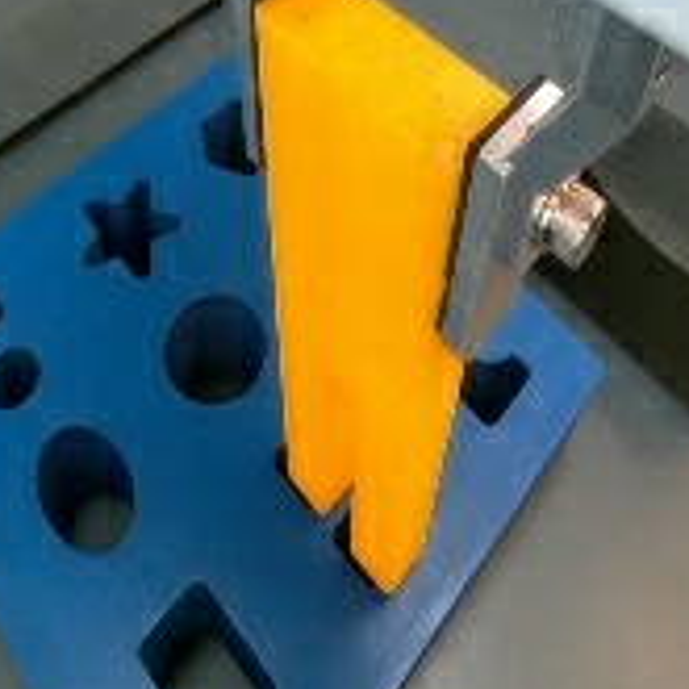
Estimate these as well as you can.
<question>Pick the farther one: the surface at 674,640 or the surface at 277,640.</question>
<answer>The surface at 674,640.</answer>
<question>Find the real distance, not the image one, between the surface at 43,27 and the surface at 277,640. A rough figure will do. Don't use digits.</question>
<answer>Thirty-one centimetres.</answer>
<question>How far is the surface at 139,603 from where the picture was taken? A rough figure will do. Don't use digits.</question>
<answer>Twenty-three centimetres.</answer>
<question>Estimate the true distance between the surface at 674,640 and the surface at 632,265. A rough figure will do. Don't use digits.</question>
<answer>Thirteen centimetres.</answer>
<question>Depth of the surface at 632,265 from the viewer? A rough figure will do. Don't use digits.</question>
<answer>Thirty-two centimetres.</answer>
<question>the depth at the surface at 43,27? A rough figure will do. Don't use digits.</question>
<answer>Thirty-eight centimetres.</answer>
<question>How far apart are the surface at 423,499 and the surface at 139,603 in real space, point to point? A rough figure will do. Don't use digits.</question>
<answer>Eleven centimetres.</answer>
